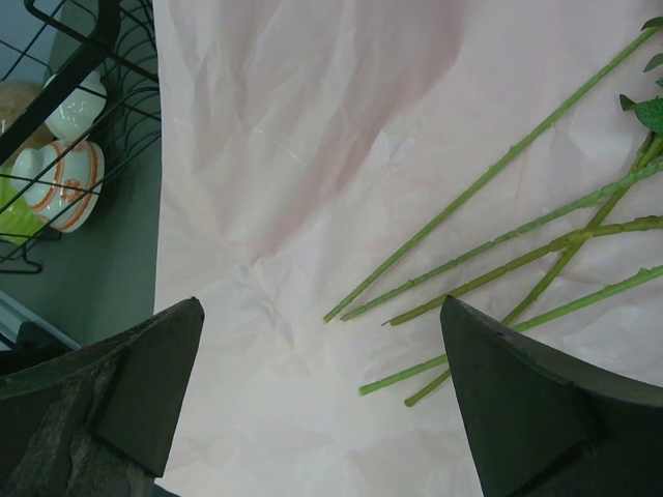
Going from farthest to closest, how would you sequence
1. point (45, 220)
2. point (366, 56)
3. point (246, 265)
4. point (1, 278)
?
1. point (1, 278)
2. point (45, 220)
3. point (246, 265)
4. point (366, 56)

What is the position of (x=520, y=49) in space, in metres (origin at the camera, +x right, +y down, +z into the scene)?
(0.132, -0.142, 0.280)

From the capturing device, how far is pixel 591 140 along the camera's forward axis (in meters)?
0.25

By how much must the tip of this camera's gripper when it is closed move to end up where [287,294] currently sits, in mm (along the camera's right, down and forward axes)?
(-33, 15, 190)

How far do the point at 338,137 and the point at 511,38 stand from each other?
0.14 meters

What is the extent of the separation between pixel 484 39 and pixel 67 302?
54.4cm

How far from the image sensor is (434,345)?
0.28 meters

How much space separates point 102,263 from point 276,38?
36.1 centimetres

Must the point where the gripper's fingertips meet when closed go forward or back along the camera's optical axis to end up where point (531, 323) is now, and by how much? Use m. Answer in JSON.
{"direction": "forward", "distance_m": 0.101}

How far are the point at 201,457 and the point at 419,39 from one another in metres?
0.38

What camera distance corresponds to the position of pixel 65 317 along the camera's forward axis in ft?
1.68

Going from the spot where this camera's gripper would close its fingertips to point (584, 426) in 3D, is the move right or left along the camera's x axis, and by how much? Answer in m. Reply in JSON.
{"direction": "right", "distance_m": 0.047}

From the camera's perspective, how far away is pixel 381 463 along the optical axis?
28.8 centimetres

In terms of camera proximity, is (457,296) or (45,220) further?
(45,220)

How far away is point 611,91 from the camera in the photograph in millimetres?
250

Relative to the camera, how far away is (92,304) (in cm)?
48.5

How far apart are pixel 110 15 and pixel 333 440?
0.34 metres

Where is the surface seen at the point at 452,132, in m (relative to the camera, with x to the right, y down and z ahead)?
(0.089, -0.088, 0.297)

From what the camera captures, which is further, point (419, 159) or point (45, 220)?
point (45, 220)

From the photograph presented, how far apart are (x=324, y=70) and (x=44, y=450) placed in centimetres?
27.0

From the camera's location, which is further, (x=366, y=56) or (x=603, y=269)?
(x=366, y=56)

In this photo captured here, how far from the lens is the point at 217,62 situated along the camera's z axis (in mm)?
264

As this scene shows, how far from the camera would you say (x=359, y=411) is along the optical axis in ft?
0.99

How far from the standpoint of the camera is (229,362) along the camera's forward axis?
353 millimetres

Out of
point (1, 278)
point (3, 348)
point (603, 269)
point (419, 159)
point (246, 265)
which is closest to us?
point (603, 269)

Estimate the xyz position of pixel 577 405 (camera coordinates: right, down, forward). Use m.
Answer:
(0.043, 0.027, 0.070)

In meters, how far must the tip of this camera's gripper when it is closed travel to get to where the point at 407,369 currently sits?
0.16
